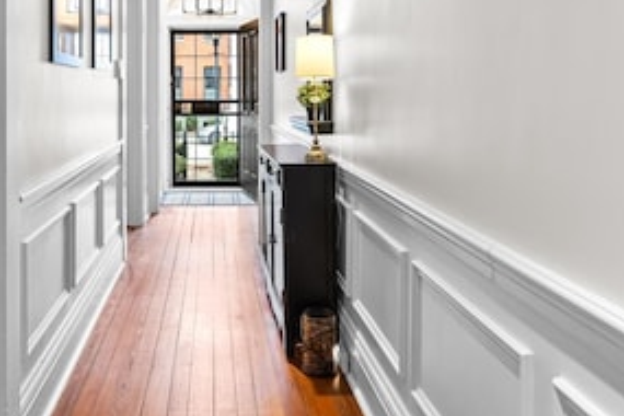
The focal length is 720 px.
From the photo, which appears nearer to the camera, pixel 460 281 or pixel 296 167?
pixel 460 281

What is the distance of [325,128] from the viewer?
372 cm

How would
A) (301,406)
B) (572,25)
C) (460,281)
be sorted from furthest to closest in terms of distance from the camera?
1. (301,406)
2. (460,281)
3. (572,25)

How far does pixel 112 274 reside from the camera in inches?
168

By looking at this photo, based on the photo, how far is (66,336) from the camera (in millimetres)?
2964

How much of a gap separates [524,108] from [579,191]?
0.24 m

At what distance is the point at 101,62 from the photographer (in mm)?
3722

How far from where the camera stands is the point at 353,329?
2982 millimetres

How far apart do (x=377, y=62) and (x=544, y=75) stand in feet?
4.14

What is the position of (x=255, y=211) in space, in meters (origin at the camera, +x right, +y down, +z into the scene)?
(-0.57, 0.02, 7.02)

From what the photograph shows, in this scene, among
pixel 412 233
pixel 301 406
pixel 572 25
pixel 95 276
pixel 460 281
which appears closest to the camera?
pixel 572 25

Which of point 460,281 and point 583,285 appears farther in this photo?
point 460,281

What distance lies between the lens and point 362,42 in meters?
2.80

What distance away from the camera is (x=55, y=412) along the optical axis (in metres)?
2.66

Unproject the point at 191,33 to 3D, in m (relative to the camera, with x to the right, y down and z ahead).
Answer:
(-1.50, -2.17, 8.69)

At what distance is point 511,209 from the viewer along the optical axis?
1493mm

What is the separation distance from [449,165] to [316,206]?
141 centimetres

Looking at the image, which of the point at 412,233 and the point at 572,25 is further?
the point at 412,233

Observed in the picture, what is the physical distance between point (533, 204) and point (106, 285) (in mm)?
3083

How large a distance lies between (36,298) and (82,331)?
2.78ft

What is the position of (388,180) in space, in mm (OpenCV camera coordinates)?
(243, -98, 2435)

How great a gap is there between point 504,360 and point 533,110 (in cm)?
51

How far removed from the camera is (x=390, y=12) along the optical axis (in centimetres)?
235
